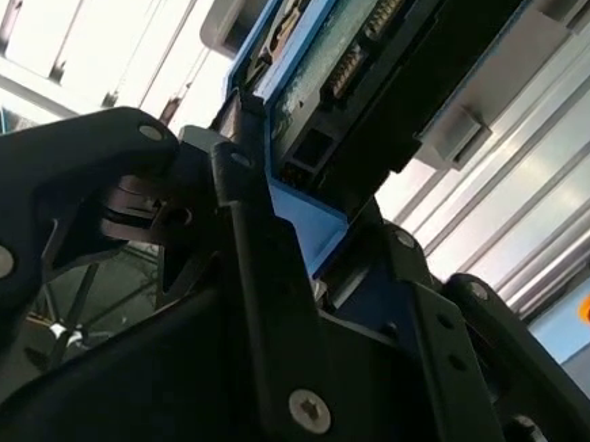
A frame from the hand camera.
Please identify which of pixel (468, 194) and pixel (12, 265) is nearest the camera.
pixel (12, 265)

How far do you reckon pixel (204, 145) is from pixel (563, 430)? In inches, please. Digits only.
3.5

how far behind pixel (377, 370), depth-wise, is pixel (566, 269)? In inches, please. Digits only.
15.3

